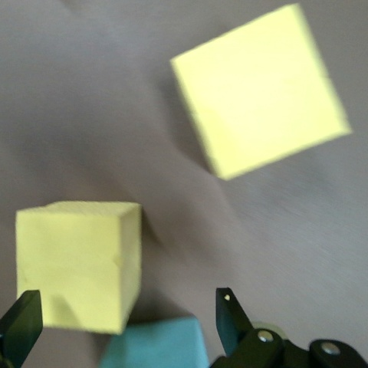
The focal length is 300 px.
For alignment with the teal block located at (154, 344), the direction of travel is right.
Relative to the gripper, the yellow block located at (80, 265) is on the left.
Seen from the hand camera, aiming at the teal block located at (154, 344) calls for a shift down.
